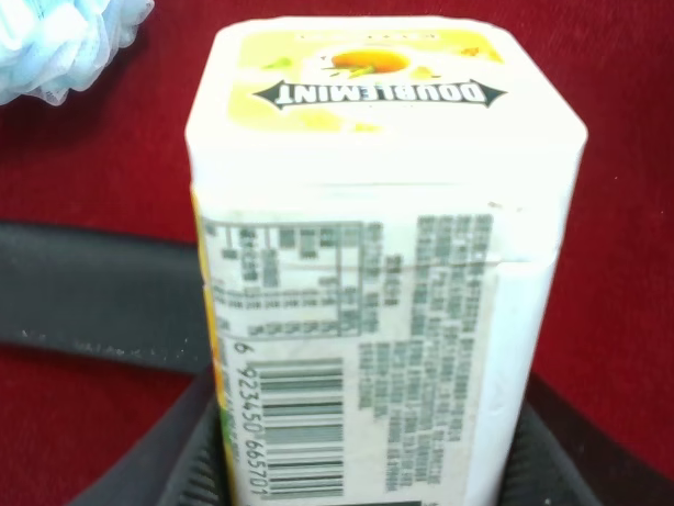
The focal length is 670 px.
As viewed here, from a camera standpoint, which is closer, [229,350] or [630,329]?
[229,350]

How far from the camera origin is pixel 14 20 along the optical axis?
351mm

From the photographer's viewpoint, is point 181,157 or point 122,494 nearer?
point 122,494

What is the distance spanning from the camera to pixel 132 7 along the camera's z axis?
15.06 inches

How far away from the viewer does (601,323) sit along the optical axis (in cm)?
34.1

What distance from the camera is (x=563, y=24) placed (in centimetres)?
36.7

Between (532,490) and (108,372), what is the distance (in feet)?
1.118

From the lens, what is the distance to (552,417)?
0.283 ft

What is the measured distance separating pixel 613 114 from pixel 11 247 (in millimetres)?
328

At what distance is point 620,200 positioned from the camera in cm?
34.9

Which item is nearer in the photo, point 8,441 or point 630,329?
point 630,329

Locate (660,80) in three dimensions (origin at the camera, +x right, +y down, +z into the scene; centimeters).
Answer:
(17.0, -9.1, 35.5)

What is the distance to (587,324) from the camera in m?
0.342

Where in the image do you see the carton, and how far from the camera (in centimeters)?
[381, 237], 6.9 centimeters

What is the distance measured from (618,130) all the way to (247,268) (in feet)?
1.088

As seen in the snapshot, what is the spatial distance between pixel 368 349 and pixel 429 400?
12 mm

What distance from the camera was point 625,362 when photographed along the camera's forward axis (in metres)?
0.336

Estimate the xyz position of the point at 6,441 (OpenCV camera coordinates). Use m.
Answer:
(-0.189, 0.108, 0.387)
